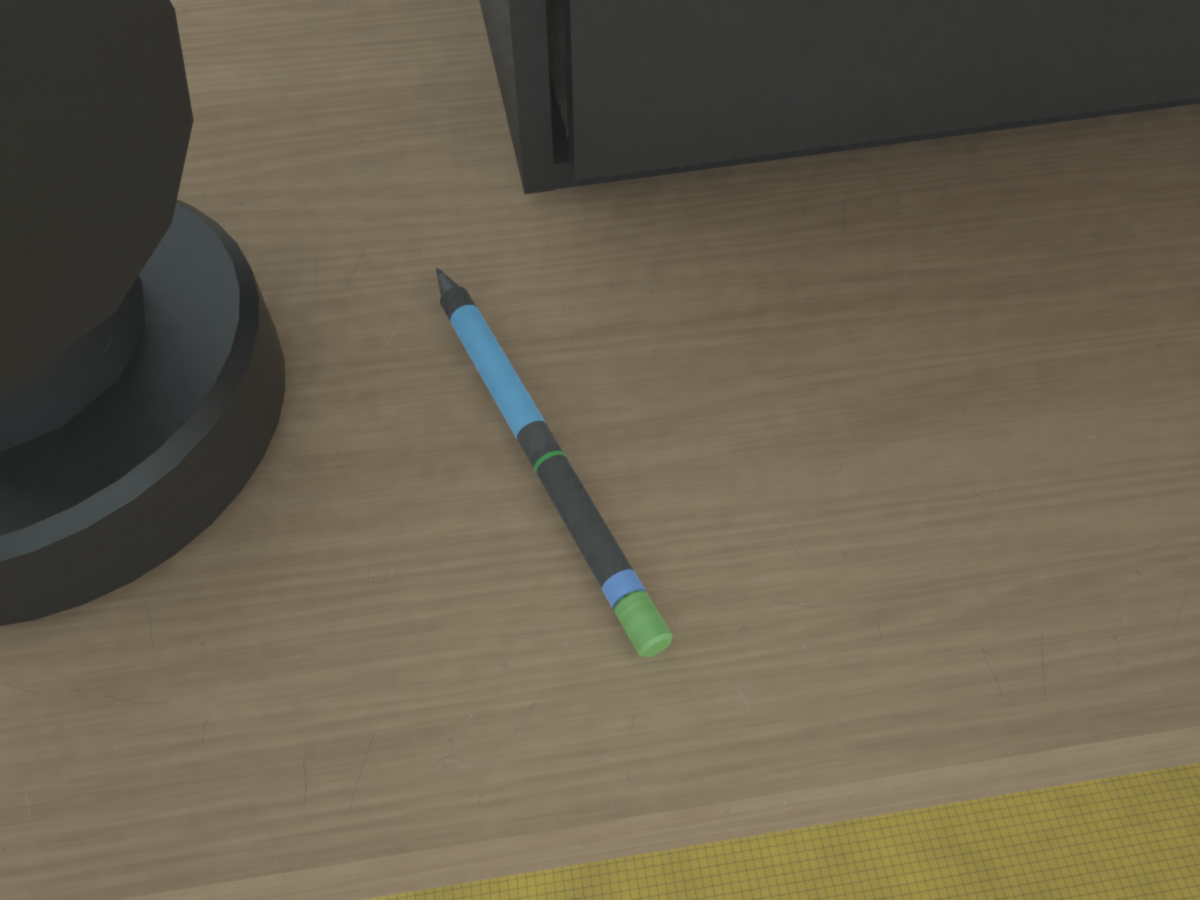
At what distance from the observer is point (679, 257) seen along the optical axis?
32.1 cm

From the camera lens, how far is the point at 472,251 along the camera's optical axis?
1.059 ft

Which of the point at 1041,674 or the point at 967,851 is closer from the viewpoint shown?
the point at 1041,674

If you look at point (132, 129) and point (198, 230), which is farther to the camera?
point (198, 230)

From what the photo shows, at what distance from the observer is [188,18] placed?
1.323 feet

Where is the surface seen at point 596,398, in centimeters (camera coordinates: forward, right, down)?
(28.7, -0.1, -1.5)

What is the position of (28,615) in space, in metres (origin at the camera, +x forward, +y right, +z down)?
(0.239, -0.141, 0.041)

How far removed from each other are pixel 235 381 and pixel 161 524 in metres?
0.040

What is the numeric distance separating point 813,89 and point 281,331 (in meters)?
0.187

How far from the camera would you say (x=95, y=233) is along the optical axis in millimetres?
201

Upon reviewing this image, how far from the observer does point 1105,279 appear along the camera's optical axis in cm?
31.5

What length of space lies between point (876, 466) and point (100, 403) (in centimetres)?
20.5

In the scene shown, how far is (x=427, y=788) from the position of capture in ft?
0.726

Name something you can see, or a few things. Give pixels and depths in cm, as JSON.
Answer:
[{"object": "pen", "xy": [556, 474], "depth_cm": 26.0}]

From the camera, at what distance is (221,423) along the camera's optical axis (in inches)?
9.67

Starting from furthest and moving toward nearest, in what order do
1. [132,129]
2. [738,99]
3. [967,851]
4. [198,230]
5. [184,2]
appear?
[967,851], [184,2], [738,99], [198,230], [132,129]

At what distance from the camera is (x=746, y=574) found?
9.95 inches

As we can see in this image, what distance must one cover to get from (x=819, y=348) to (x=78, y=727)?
0.225m
